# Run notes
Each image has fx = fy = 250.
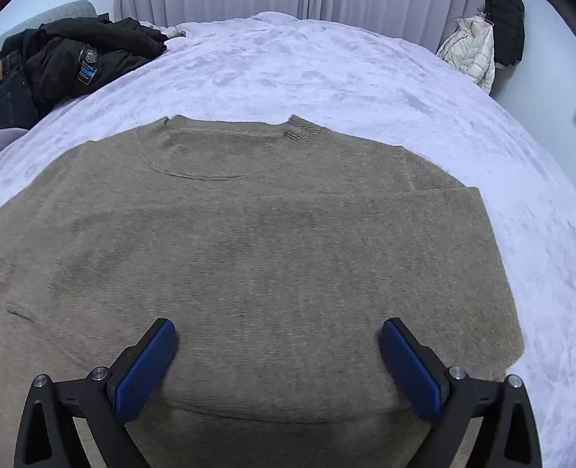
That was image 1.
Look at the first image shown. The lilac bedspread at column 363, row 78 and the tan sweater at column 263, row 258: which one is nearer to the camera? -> The tan sweater
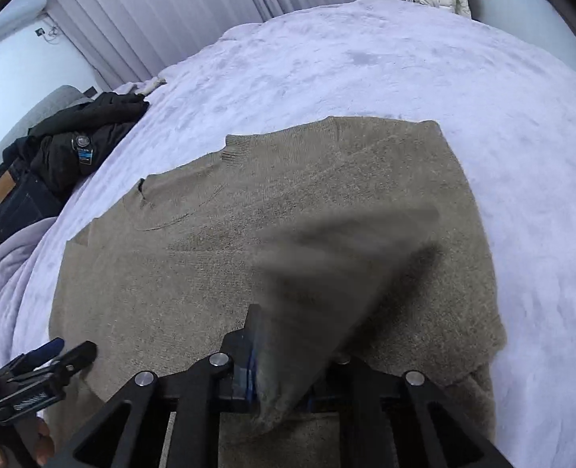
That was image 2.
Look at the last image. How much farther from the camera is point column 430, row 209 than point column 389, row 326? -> 0.8 inches
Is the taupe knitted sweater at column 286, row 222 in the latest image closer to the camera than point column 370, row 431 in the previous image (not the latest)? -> Nope
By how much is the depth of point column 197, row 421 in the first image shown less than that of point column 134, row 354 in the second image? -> 2.0 inches
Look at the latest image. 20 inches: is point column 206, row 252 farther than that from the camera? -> Nope
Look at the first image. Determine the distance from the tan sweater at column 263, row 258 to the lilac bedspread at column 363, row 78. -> 13.8 inches
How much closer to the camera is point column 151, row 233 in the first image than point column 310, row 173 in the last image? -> 0.9 inches
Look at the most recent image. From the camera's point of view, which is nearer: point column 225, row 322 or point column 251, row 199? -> Point column 225, row 322
